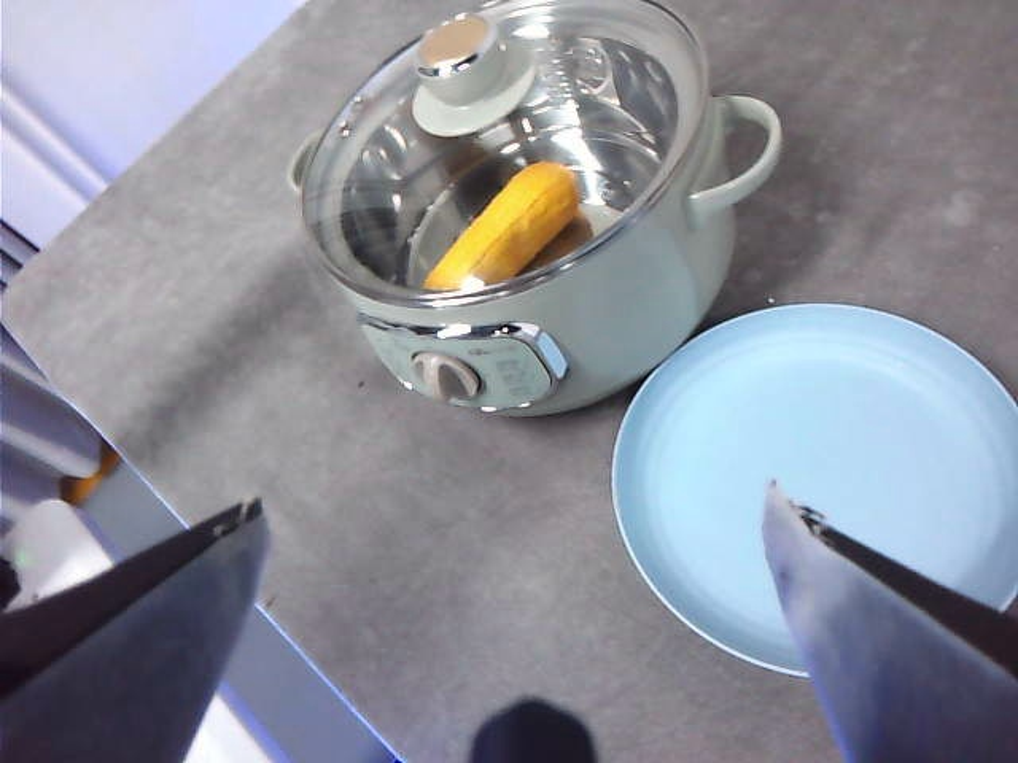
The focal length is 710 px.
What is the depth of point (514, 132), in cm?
49.2
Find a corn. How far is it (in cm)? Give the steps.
Pixel: (535, 205)
Opposite edges: (481, 213), (528, 260)
Size in pixels = sqrt((528 - 481)^2 + (260 - 213)^2) = 66 px
Actual size ≈ 4.1 cm
Depth = focal length * actual size / size in pixels = 710 * 4.1 / 66 = 44.1 cm
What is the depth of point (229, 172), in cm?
72.8
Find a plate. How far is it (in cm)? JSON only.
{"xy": [885, 429], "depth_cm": 38.0}
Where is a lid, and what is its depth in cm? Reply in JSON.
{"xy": [592, 86], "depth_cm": 45.9}
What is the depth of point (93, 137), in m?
1.319
